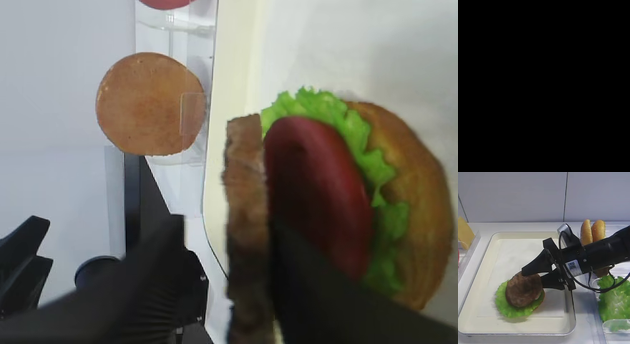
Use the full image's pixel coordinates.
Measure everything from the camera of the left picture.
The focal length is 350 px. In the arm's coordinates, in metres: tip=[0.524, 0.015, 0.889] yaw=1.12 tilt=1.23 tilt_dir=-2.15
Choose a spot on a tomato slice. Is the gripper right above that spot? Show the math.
Tomato slice: pixel (318, 194)
Where the gripper would land: (321, 218)
Offset right in the image ~ -0.002 m
Offset up in the image ~ 0.009 m
Image right, in the arm's axes = (cos(yaw), sin(yaw)) = (cos(1.12), sin(1.12)) = (0.436, 0.900)
Image up, in the arm's axes = (-sin(yaw), cos(yaw)) = (-0.900, 0.436)
Move = offset right * image right + offset up * image up = -0.002 * (0.436, 0.900) + 0.009 * (-0.900, 0.436) = (-0.009, 0.002) m
Goal = tip + move = (0.524, 0.015) + (-0.009, 0.002) = (0.515, 0.017) m
Length of the move = sqrt((-0.009)**2 + 0.002**2) = 0.009 m
Lined up (within 0.02 m)? 0.009 < 0.02, so yes
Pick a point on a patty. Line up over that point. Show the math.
Patty: pixel (247, 237)
Where the gripper would land: (321, 218)
Offset right in the image ~ 0.019 m, after correcting for the viewing angle (in raw pixels, the point is left of the landing spot)
Offset up in the image ~ 0.007 m, after correcting for the viewing angle (in raw pixels, the point is below the landing spot)
Image right, in the arm's axes = (cos(yaw), sin(yaw)) = (cos(1.12), sin(1.12)) = (0.436, 0.900)
Image up, in the arm's axes = (-sin(yaw), cos(yaw)) = (-0.900, 0.436)
Move = offset right * image right + offset up * image up = 0.019 * (0.436, 0.900) + 0.007 * (-0.900, 0.436) = (0.002, 0.020) m
Goal = tip + move = (0.524, 0.015) + (0.002, 0.020) = (0.526, 0.035) m
Length of the move = sqrt(0.002**2 + 0.020**2) = 0.02010 m
Lined up already (within 0.02 m)? 0.02010 >= 0.02, so no
